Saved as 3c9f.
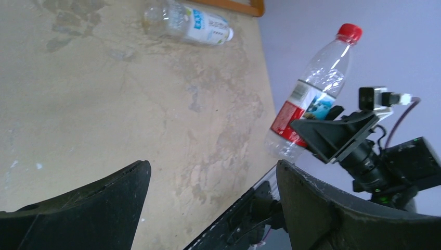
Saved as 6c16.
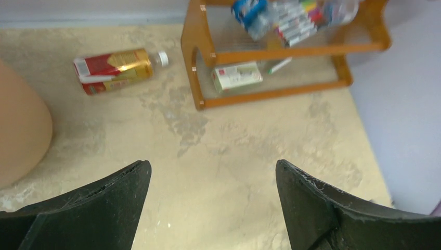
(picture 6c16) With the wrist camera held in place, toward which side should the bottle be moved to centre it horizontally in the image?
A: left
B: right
B
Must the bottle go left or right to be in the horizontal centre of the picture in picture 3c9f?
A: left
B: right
A
